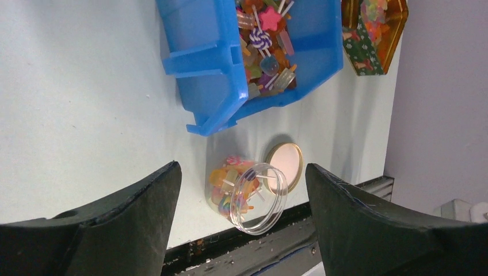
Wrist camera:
Relative to the camera, what is the 3D location of the jar? Give three values in cm along the axes x right, y down, z forward.

(-0.5, 7.0, 28.9)

